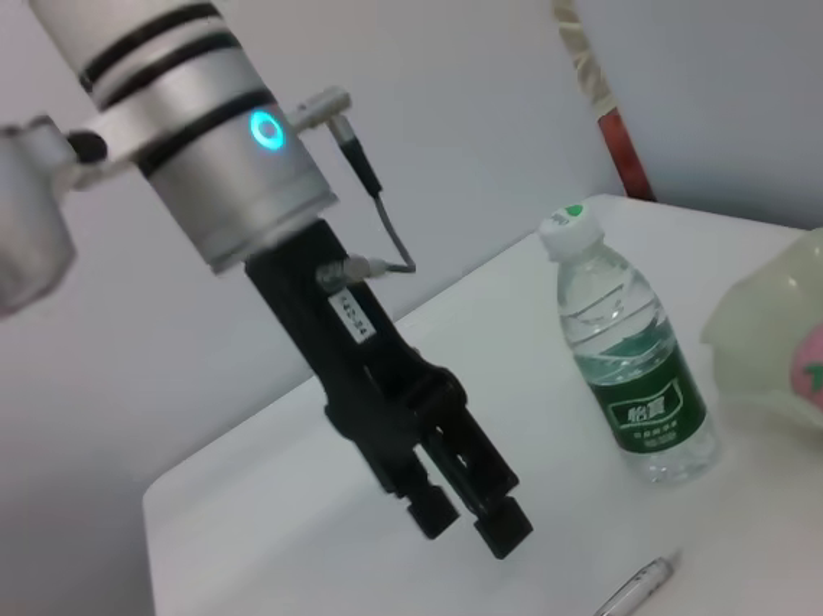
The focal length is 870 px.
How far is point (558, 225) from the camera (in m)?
0.474
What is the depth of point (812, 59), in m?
0.641
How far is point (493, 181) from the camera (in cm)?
97.3
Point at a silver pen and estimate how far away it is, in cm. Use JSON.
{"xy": [656, 573], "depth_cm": 46.9}
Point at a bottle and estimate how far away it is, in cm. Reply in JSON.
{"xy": [617, 328], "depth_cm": 48.8}
